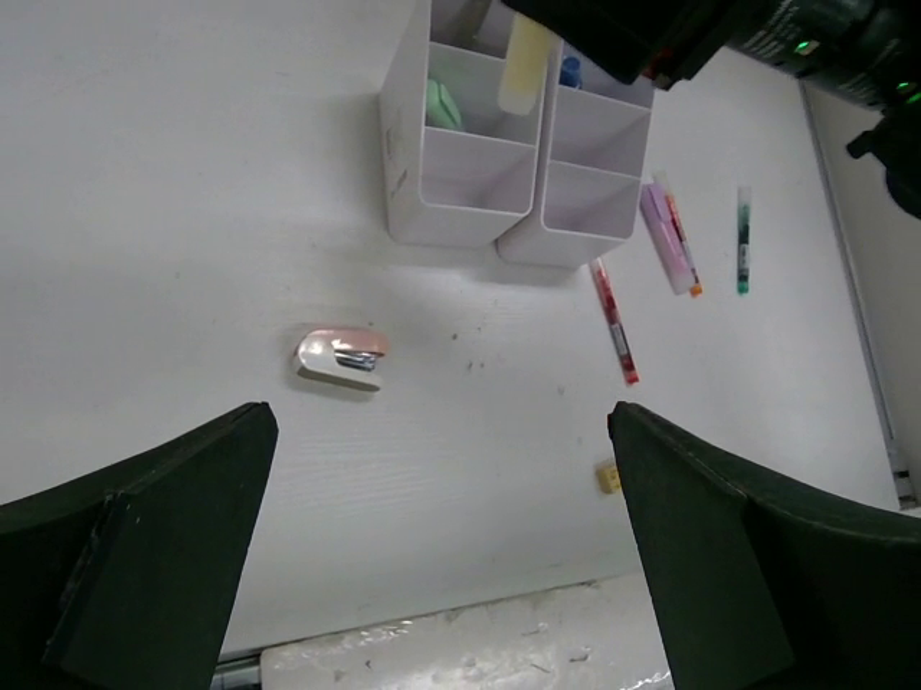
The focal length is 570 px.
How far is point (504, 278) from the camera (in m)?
0.49
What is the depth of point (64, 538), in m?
0.07
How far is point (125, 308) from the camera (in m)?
0.36
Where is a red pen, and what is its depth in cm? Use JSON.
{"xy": [599, 273], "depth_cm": 53.9}
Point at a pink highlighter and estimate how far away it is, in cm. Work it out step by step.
Location: (654, 201)
Endpoints: (648, 184), (684, 293)
Size in pixels = sqrt((684 - 648)^2 + (293 - 184)^2) = 115 px
Real size ≈ 11.9 cm
Depth = focal length * real size / size in pixels = 570 * 11.9 / 115 = 59.0 cm
